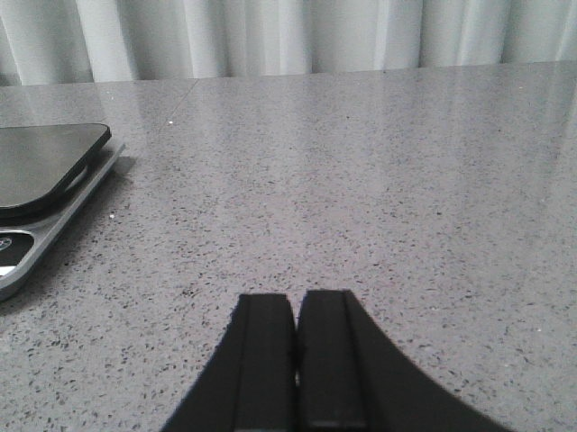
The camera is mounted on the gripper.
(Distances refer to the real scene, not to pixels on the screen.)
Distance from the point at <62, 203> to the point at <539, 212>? 31.2 cm
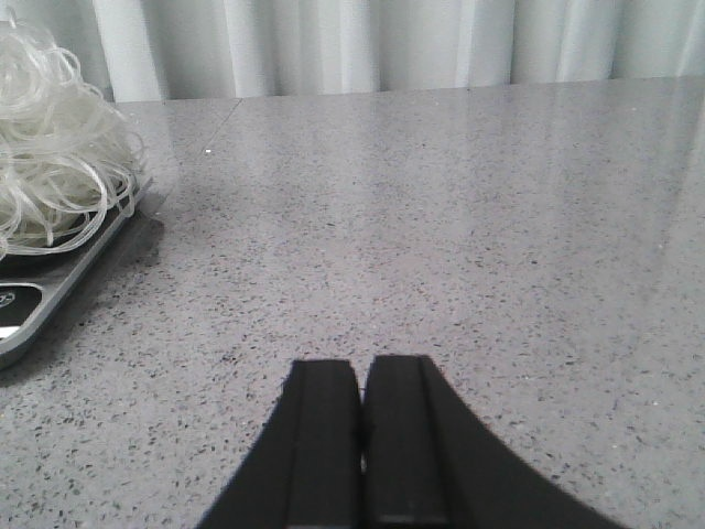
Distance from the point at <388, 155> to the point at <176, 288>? 23.4 cm
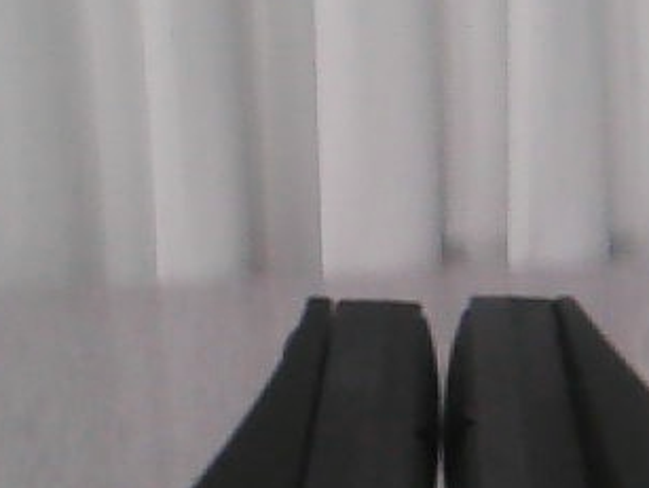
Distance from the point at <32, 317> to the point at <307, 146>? 22.0 cm
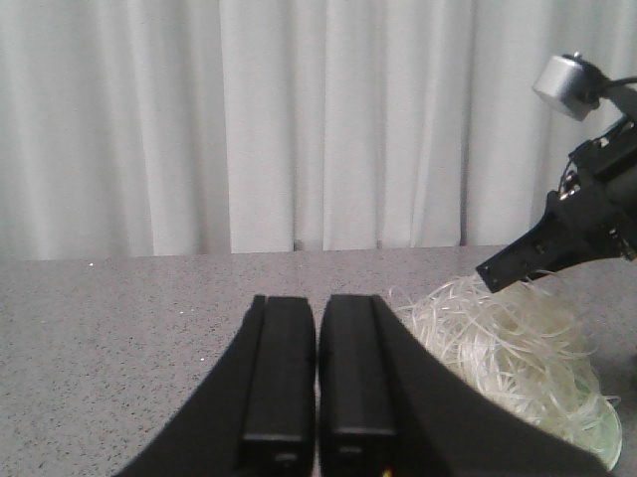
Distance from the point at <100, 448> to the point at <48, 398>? 9.2 cm
